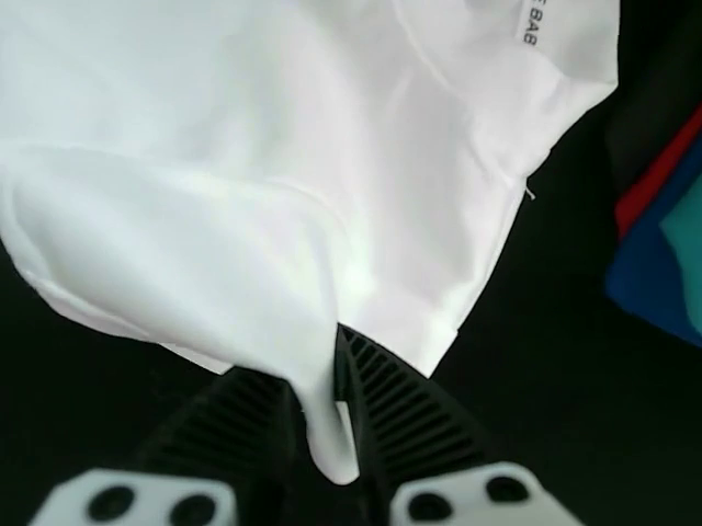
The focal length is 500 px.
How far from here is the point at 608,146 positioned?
0.192 meters

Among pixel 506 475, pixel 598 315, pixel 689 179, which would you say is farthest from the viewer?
pixel 598 315

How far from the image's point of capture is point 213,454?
0.284ft

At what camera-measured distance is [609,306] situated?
22.1cm

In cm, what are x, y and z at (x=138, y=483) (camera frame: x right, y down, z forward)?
(-3.1, 3.4, 7.4)

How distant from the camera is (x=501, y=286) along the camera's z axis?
0.716 ft

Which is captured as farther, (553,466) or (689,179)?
(553,466)

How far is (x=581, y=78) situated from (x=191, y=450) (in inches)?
6.85

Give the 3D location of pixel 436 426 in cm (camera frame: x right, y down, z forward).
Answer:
(1.6, 3.1, 9.1)

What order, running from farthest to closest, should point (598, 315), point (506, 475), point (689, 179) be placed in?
point (598, 315) → point (689, 179) → point (506, 475)

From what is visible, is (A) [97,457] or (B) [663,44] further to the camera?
(A) [97,457]

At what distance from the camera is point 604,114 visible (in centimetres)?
18.8

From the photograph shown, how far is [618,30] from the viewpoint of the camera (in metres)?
0.178

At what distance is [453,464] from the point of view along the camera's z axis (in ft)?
0.273

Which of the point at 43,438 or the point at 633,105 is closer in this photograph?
the point at 633,105

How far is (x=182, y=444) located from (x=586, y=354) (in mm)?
200

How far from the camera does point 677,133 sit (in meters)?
0.184

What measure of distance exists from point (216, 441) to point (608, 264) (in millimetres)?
186

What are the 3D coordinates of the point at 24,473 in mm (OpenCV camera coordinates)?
(-168, 115, 260)

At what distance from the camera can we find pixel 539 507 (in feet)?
0.240

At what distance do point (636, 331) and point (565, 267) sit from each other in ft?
0.157

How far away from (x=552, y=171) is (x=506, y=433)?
13.1 centimetres

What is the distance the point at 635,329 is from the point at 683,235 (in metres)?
0.077
